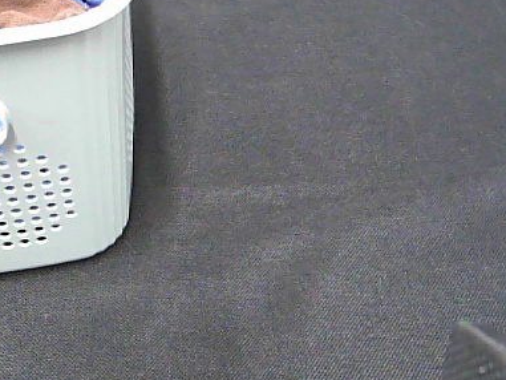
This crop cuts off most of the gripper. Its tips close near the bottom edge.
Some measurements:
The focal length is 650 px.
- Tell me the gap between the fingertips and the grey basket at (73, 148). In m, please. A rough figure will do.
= 0.25
